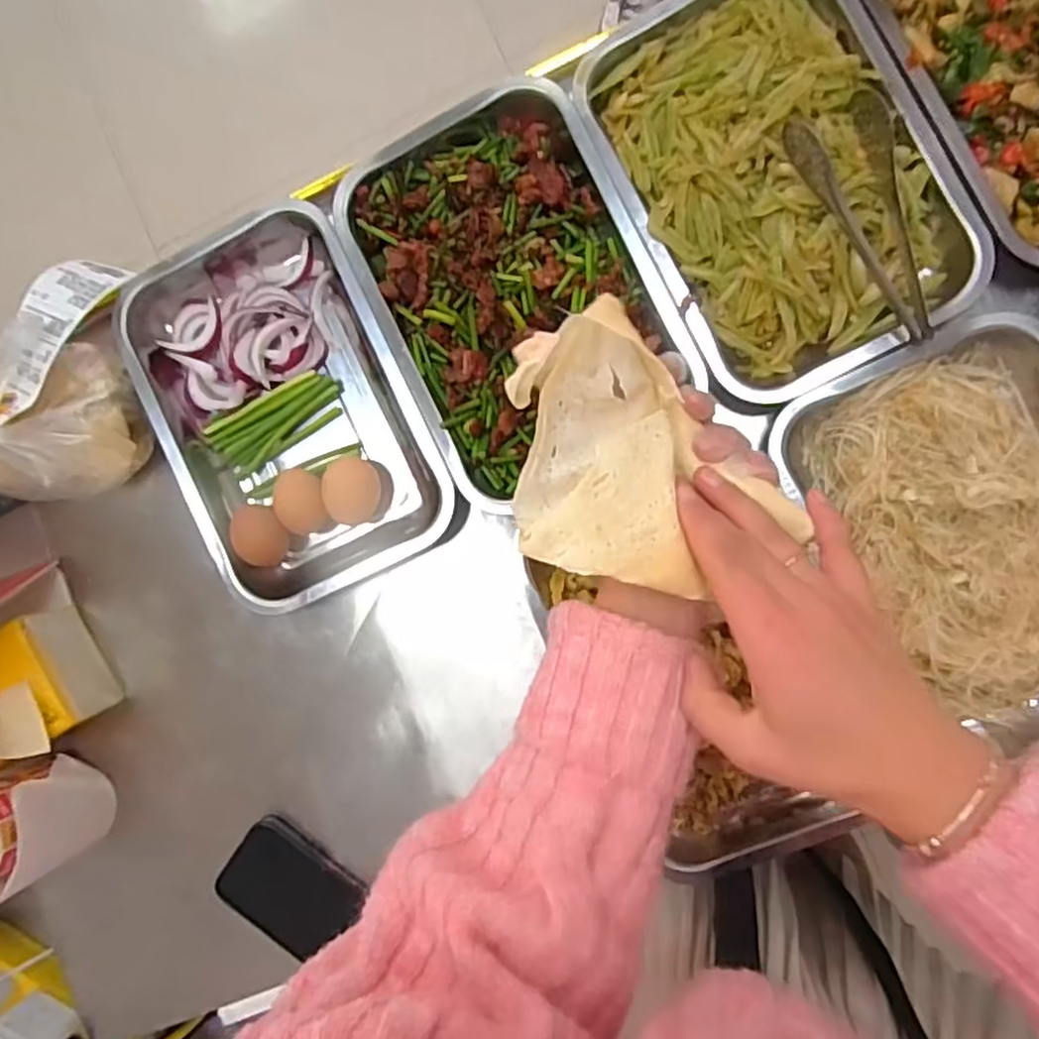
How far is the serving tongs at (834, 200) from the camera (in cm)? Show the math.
Edges: (853, 119), (931, 330)
True size ≈ 15.8 cm
Size in the image = √((931 - 853)² + (330 - 119)²) = 225 px
Focal length ≈ 720 px
Depth = focal length × true size / size in the image = 720 × 15.8 / 225 = 50.6 cm
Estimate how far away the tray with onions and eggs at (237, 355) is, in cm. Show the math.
Edges: (203, 241), (361, 582)
True size ≈ 32.3 cm
Size in the image = √((361 - 203)² + (582 - 241)²) = 376 px
Depth = focal length × true size / size in the image = 720 × 32.3 / 376 = 61.9 cm
